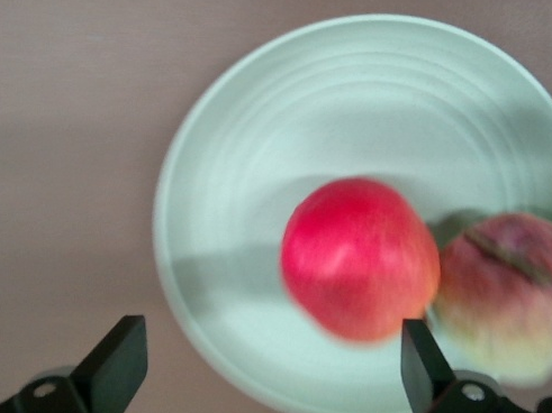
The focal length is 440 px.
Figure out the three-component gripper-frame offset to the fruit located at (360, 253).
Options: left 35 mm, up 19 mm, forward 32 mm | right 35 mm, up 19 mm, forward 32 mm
right 35 mm, up 19 mm, forward 32 mm
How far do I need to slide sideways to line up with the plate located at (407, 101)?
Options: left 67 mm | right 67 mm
right 67 mm
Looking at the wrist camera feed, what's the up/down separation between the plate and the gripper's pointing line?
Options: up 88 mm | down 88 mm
up 88 mm
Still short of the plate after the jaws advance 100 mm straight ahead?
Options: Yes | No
No
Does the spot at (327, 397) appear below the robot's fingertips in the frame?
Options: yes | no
yes
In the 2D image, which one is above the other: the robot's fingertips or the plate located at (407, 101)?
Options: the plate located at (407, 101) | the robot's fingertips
the plate located at (407, 101)
